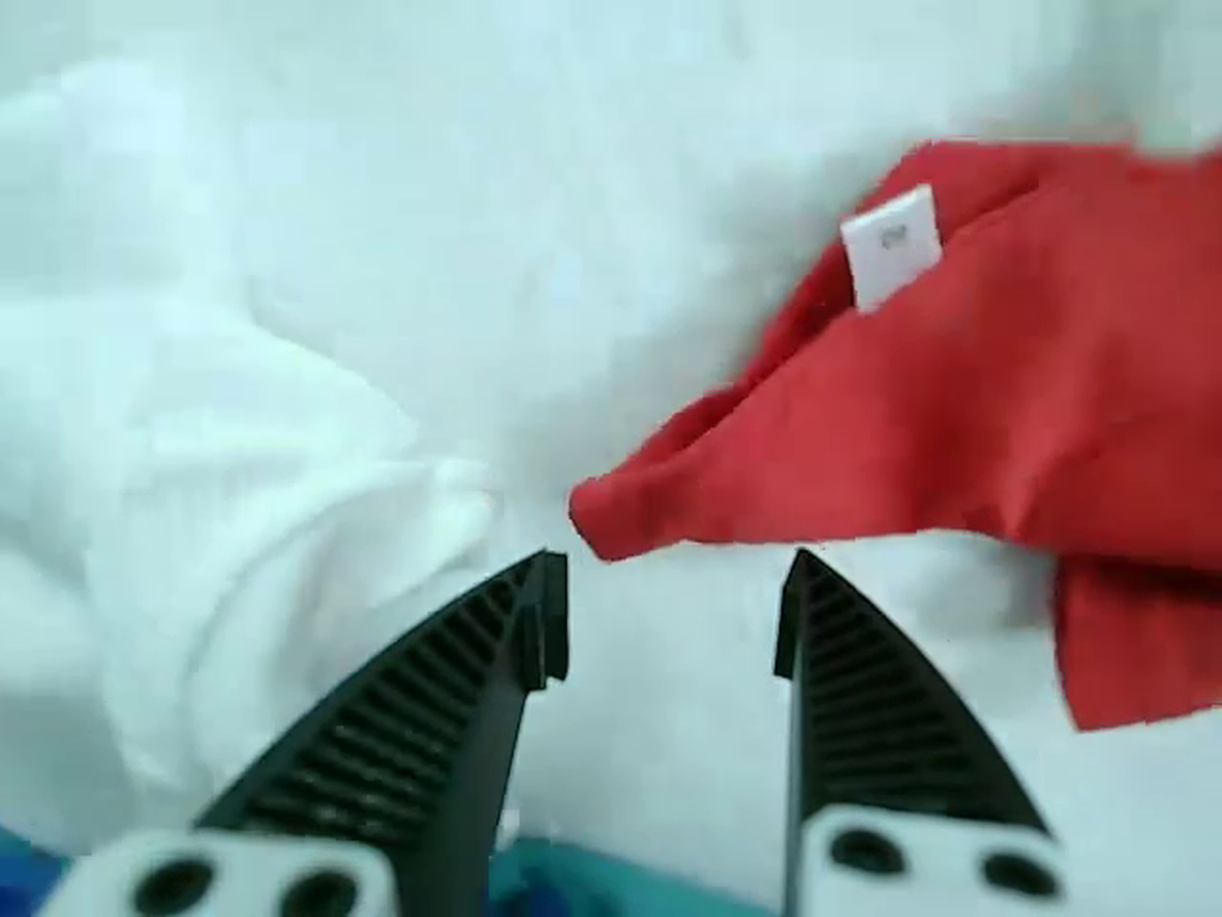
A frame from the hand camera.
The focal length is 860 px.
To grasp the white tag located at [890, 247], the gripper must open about 1.6 cm.
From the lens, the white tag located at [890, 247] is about 14.9 cm away.
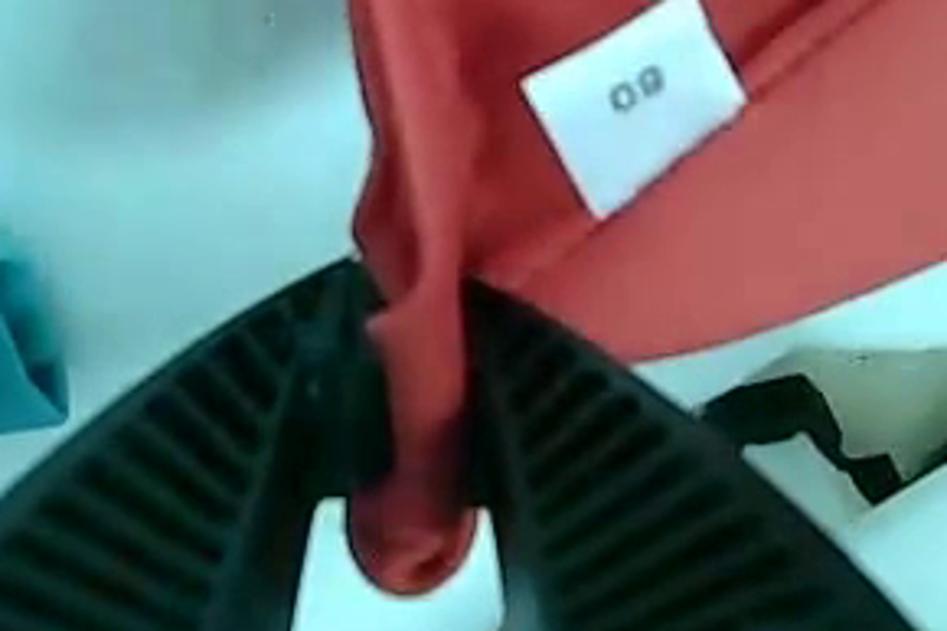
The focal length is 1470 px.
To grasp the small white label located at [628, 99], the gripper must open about 2.0 cm.
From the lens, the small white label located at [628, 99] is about 15.2 cm away.
